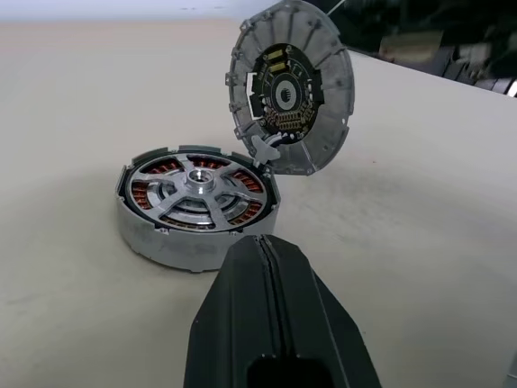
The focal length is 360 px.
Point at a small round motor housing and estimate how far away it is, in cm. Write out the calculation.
Position in the image: (189, 200)
Edge pixels: (116, 189), (274, 225)
Apparent span = √((274 − 116)² + (225 − 189)²) = 162 px
Real span ≈ 8.7 cm
Depth = focal length × real span / apparent span = 360 × 8.7 / 162 = 19.3 cm
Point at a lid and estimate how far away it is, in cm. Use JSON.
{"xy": [289, 76], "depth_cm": 17.3}
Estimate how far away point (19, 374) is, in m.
0.133
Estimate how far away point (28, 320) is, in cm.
15.2
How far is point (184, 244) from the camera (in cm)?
17.2
